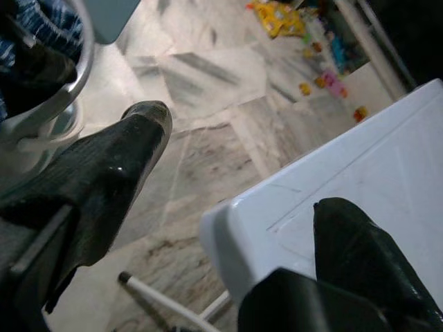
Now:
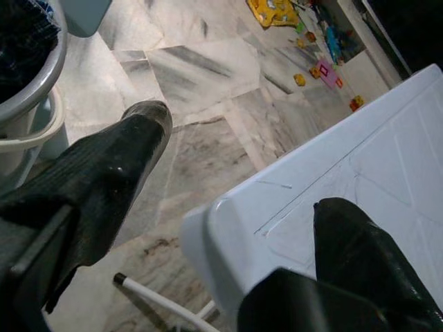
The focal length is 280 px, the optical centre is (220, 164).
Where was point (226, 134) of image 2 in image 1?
[232, 140]
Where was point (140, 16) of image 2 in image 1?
[152, 23]
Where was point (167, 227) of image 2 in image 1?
[171, 229]
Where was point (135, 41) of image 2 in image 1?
[146, 47]
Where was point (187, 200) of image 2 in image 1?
[192, 203]
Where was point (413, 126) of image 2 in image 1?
[414, 138]
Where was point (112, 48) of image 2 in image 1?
[124, 53]
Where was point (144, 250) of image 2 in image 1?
[148, 251]
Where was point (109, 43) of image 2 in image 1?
[122, 49]
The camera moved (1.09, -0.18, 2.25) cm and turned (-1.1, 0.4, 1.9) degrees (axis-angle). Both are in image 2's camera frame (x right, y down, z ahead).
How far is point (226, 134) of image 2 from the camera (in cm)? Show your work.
Same point in image 1: (232, 140)
Lens distortion: small
Corrected for the turn = (232, 140) rotated by (1.1, -0.4, -1.9) degrees = (229, 134)
Disparity in x = 229 - 226 = 3 px, too small to triangulate
Estimated depth ~ 115.5 cm
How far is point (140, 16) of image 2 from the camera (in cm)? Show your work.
Same point in image 1: (152, 23)
Lens distortion: small
Corrected for the turn = (152, 23) rotated by (1.1, -0.4, -1.9) degrees = (144, 18)
Disparity in x = 144 - 140 = 4 px, too small to triangulate
Estimated depth ~ 109.8 cm
